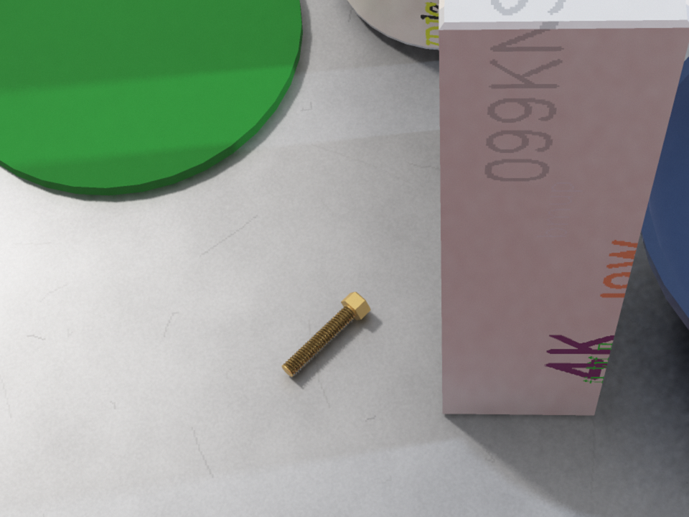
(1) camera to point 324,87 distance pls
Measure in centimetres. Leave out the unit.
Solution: 39.1
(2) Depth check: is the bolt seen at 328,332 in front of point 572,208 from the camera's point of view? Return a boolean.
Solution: False
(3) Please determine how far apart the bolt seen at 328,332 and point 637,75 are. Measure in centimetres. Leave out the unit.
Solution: 15.2
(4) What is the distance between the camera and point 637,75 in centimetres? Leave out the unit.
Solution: 21.5
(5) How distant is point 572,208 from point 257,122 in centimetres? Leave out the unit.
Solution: 14.8
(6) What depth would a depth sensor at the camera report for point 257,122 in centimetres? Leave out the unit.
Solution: 38.2
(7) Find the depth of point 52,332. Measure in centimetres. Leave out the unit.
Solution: 36.2
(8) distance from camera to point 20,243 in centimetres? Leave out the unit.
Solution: 37.4
